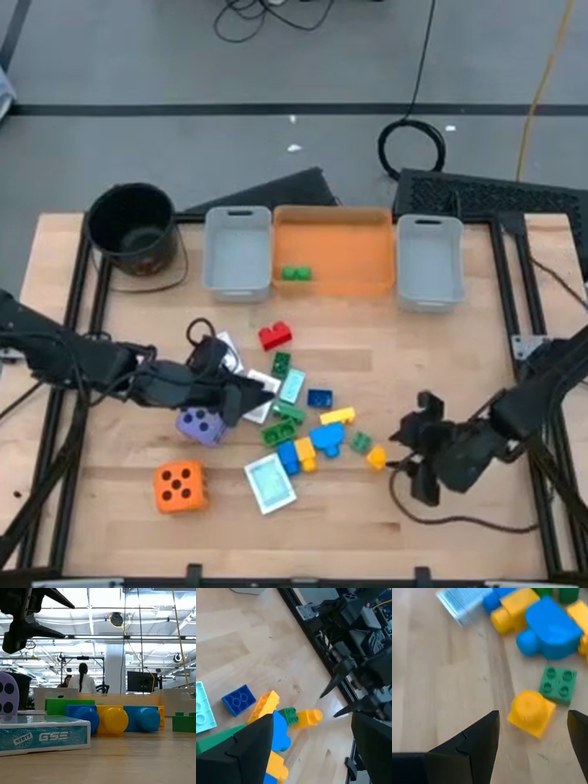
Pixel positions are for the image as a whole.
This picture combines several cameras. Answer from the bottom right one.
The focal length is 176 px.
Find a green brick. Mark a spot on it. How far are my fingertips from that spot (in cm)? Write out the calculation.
Where the fingertips would meet: pixel (533, 717), depth: about 10.9 cm
Green brick: pixel (558, 683), depth: about 16.6 cm
Forward = object depth - fingertip depth = 16.6 - 10.9 = 5.7 cm
Right of the fingertips: about 2.9 cm
Down from the fingertips: about -2.2 cm
Straight-line distance = sqrt(forward^2 + right^2 + down^2) = sqrt(5.7^2 + 2.9^2 + (-2.2)^2) = 6.8 cm
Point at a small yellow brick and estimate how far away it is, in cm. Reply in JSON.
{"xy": [531, 713], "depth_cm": 12.5}
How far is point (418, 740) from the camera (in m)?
0.197
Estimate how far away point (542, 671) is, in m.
0.197
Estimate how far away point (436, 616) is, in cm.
26.4
